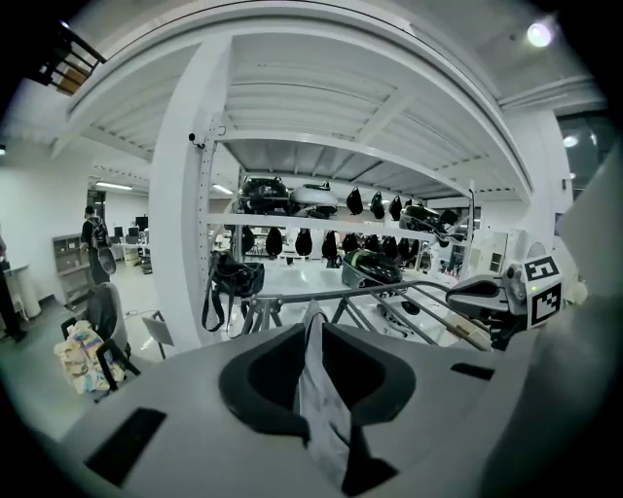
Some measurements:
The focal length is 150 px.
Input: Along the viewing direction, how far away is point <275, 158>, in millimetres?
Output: 894 millimetres
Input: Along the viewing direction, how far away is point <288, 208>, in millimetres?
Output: 870 millimetres
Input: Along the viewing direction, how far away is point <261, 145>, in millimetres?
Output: 689 millimetres
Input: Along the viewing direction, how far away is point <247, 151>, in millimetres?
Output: 767 millimetres
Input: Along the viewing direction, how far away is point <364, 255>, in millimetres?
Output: 973 millimetres
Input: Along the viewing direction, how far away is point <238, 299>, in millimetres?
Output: 712 millimetres
